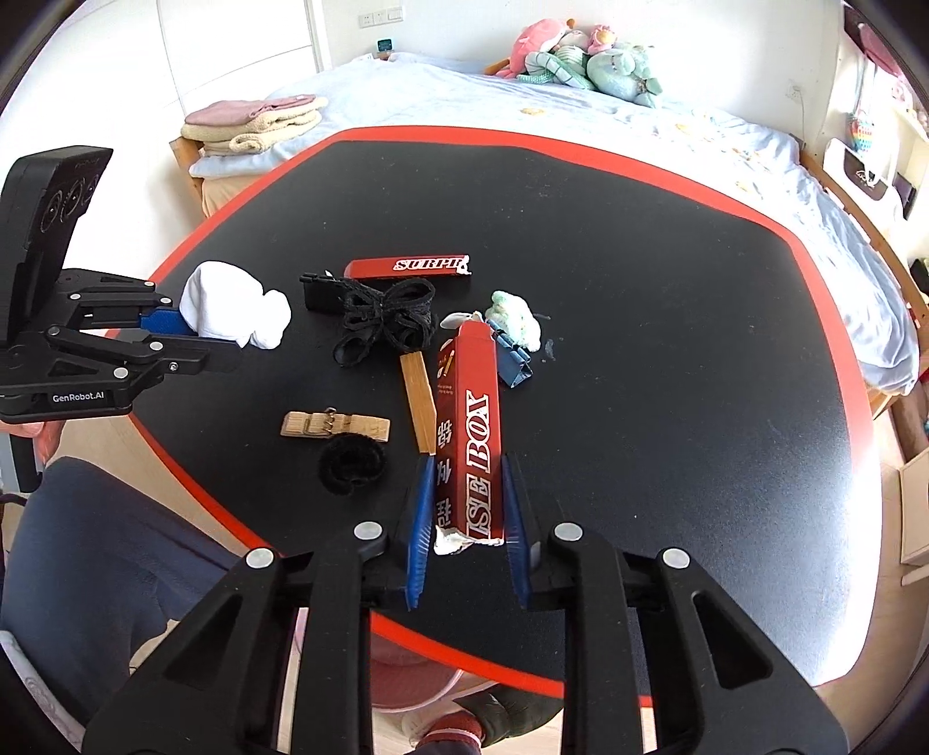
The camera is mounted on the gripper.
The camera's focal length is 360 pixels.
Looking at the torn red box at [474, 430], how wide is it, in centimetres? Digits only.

2.2

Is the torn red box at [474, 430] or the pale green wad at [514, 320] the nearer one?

torn red box

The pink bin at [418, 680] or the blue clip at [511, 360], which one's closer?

blue clip

